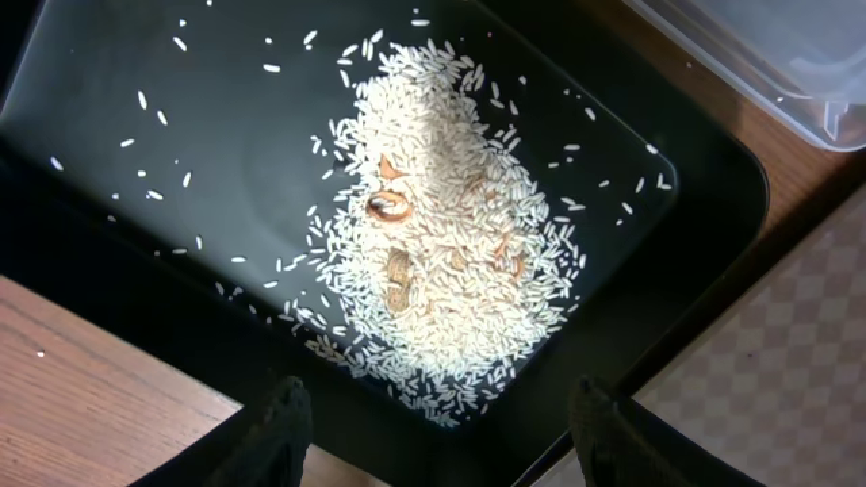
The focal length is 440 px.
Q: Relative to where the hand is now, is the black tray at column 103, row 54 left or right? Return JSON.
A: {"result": "left"}
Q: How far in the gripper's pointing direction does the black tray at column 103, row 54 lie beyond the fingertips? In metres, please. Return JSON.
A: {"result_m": 0.112}
